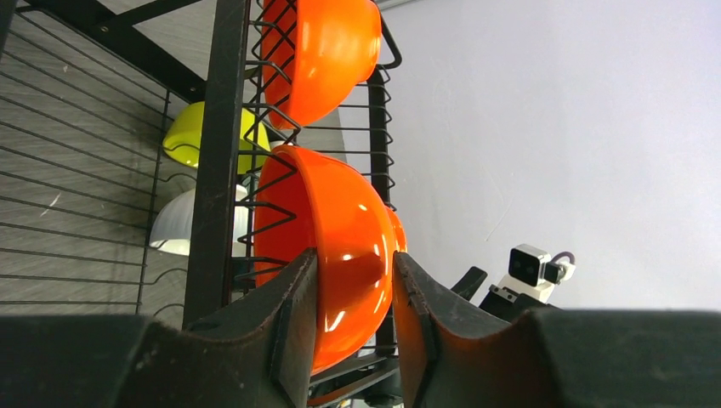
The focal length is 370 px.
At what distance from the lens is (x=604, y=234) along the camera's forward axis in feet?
2.60

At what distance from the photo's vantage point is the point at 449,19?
0.82 meters

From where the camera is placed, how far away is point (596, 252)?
804 millimetres

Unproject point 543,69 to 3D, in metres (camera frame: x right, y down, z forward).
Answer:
(0.391, -0.292, 0.776)

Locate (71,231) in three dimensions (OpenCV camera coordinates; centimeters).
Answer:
(-24.1, 2.1, 30.3)

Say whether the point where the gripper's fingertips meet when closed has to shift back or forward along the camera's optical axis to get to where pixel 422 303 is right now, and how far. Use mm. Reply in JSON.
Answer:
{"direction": "back", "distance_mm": 66}

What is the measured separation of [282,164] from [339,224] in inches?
2.14

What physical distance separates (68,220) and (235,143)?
0.815ft

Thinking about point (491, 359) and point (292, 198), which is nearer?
point (491, 359)

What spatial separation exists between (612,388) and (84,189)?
1.289 ft

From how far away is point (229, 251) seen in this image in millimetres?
139

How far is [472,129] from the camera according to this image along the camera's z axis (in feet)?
2.77

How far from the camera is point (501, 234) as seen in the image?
33.98 inches

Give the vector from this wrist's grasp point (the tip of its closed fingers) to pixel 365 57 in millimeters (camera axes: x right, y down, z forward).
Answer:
(5, -102, 57)

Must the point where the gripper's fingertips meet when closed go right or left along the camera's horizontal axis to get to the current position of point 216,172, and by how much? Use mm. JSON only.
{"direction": "left", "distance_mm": 55}

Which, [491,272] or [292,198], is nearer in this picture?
[292,198]

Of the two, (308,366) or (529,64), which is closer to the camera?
(308,366)

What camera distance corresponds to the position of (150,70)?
36.5 cm

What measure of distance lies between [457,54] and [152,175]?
0.69 meters

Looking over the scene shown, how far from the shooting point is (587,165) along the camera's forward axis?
2.562ft

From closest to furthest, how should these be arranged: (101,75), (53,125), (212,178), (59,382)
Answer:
(59,382) < (212,178) < (53,125) < (101,75)

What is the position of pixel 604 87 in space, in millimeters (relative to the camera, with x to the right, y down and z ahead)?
(503, -243, 747)

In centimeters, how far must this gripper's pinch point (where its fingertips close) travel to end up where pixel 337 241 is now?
2.1

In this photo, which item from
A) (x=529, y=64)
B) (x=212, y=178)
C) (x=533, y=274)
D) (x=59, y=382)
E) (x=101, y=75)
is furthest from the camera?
(x=529, y=64)

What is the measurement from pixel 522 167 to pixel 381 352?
0.68m

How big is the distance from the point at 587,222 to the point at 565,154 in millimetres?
157

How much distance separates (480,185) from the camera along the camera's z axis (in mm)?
859
